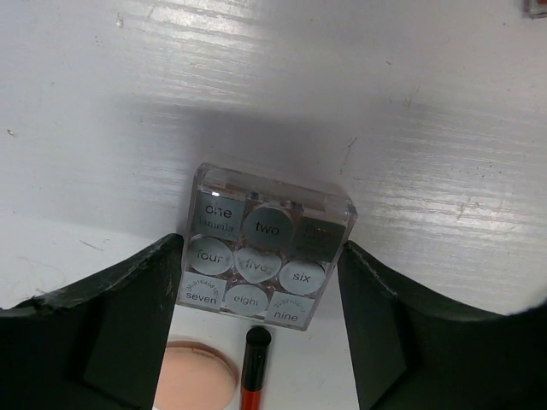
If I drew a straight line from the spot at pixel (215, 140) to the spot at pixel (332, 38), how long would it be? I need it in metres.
around 0.05 m
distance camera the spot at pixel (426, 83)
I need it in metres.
around 0.12 m
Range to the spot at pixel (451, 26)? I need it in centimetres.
around 11 cm
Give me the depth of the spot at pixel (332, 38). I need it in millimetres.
around 111 mm
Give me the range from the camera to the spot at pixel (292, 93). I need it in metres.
around 0.12 m
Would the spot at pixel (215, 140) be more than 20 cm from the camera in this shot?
no
